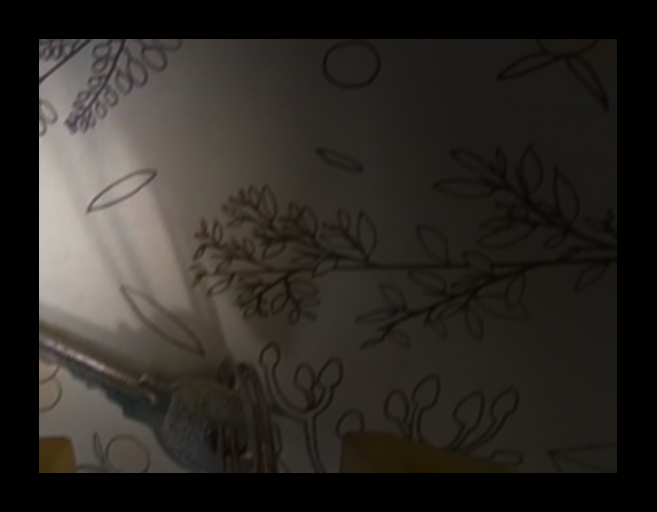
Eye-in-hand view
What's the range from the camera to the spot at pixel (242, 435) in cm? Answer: 10.4
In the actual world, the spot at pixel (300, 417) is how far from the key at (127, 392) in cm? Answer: 2.4
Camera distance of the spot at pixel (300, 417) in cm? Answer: 10.4
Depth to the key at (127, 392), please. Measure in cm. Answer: 10.5
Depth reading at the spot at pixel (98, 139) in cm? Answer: 9.3
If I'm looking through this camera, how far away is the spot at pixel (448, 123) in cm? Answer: 8.9
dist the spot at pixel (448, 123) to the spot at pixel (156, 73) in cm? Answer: 3.5
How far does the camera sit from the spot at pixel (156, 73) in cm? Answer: 9.0
